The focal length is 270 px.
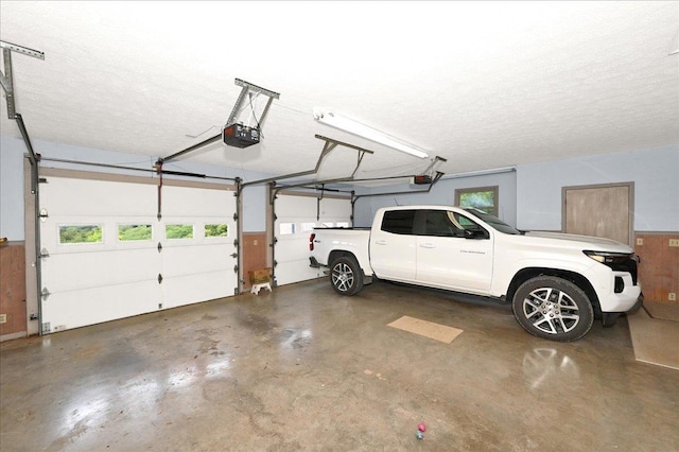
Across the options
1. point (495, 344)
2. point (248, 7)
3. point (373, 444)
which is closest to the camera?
point (248, 7)

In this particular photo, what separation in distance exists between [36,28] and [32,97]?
138 cm

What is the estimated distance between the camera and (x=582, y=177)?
536 cm

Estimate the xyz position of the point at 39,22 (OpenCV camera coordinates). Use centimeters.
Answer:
(-176, -120, 161)

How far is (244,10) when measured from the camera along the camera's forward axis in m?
1.54

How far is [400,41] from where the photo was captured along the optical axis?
1.82 metres

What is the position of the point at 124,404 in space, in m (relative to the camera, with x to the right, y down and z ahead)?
(-1.93, 1.61, 2.45)

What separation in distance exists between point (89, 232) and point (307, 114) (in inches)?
161

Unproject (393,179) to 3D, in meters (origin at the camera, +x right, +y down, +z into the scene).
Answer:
(1.46, -1.26, 7.42)

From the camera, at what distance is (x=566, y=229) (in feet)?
18.2

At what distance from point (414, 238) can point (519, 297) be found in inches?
70.2

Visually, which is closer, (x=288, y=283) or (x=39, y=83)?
(x=39, y=83)

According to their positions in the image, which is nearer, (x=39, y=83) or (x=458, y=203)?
(x=39, y=83)

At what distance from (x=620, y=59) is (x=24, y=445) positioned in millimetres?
5280

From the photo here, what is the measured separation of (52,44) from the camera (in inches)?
70.5

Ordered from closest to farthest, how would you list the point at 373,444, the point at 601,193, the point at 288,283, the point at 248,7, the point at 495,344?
the point at 248,7
the point at 373,444
the point at 495,344
the point at 601,193
the point at 288,283

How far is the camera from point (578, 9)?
1.55 metres

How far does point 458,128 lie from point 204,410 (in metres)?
4.12

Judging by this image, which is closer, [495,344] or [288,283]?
[495,344]

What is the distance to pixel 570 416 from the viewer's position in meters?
2.24

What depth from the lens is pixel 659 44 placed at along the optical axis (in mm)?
1858

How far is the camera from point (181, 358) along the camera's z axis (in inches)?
129

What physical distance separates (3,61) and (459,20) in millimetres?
3165
